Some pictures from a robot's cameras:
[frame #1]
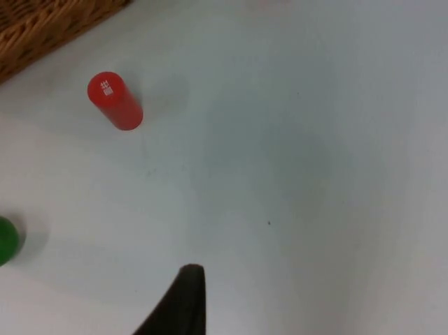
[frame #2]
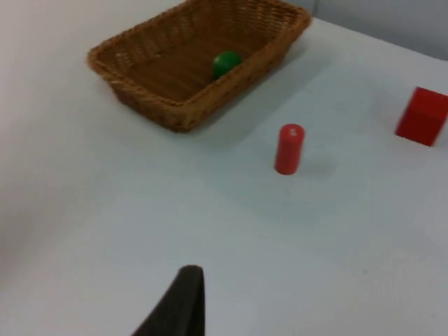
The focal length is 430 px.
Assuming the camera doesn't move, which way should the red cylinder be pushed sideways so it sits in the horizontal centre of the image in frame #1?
Right.

